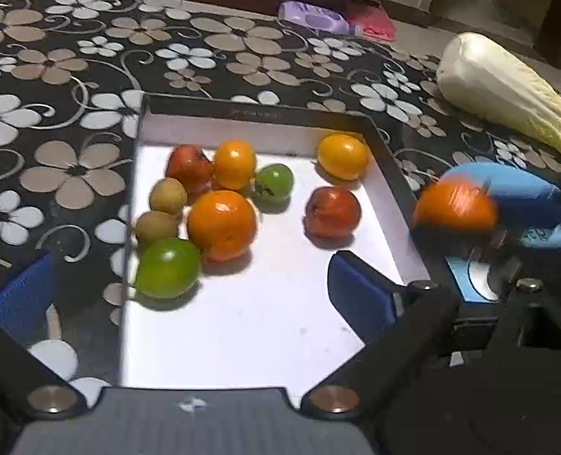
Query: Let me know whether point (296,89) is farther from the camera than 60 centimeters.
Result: no
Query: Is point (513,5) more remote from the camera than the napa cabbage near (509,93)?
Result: yes
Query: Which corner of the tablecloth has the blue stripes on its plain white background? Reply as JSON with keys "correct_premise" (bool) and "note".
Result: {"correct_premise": false, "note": "The tablecloth isn't plain white with blue stripes; it's black with a floral pattern."}
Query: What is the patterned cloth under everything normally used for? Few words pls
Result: covering a table
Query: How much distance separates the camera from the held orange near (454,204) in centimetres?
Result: 21.1 centimeters
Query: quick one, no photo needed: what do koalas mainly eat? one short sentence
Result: Koalas mainly eat eucalyptus leaves.
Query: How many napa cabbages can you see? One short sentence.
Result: There is one napa cabbage.
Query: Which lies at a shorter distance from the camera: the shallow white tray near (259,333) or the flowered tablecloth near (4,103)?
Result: the shallow white tray
